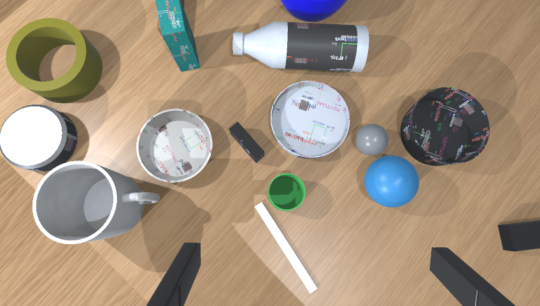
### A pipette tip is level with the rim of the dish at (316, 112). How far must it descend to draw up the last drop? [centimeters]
about 1.4 cm

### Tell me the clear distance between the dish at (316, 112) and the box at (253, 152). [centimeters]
about 2.5 cm

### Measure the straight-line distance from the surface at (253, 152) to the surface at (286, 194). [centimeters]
about 7.5 cm

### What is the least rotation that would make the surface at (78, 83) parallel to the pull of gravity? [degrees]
about 0°

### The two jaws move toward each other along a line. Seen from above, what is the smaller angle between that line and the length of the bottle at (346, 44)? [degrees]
about 1°

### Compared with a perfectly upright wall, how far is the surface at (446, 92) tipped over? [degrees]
about 4°

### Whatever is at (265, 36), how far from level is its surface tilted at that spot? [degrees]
about 27°

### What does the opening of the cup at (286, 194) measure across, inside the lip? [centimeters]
about 4.4 cm

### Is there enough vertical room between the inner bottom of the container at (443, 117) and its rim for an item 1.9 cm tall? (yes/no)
yes

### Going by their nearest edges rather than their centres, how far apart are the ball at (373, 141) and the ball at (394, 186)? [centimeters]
about 0.7 cm

